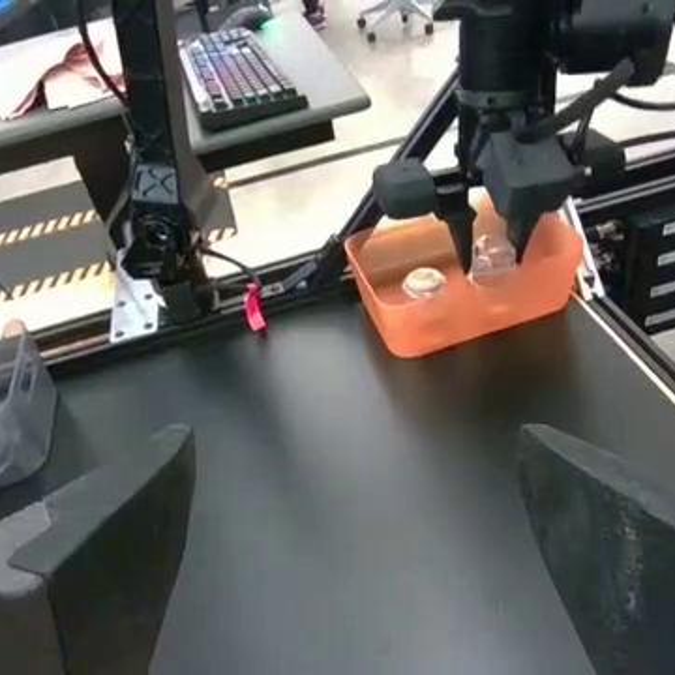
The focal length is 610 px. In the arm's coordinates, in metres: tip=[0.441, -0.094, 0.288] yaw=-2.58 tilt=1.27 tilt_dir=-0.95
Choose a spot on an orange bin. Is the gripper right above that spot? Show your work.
Orange bin: pixel (471, 310)
Spot straight below the gripper: below the image
Error right in the image ≈ 0.088 m
Error up in the image ≈ 0.351 m
Image right, in the arm's axes = (cos(yaw), sin(yaw)) = (cos(-2.58), sin(-2.58)) = (-0.846, -0.533)
Image up, in the arm's axes = (-sin(yaw), cos(yaw)) = (0.533, -0.846)
Move = error right * image right + error up * image up = 0.088 * (-0.846, -0.533) + 0.351 * (0.533, -0.846) = (0.113, -0.344) m
Target = tip + move = (0.441, -0.094) + (0.113, -0.344) = (0.554, -0.438) m
Length of the move = sqrt(0.113^2 + (-0.344)^2) = 0.362 m
Lined up (within 0.02 m)? 0.362 >= 0.02, so no
